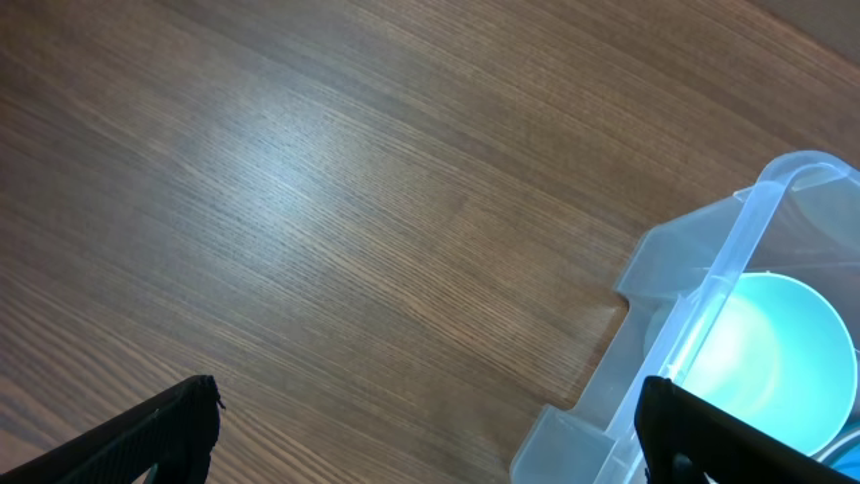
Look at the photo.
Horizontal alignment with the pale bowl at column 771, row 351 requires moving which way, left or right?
right

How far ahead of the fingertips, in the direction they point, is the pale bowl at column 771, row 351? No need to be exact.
about 18 cm

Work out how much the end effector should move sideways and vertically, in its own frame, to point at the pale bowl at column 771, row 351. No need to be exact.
25 cm to the right; 14 cm down

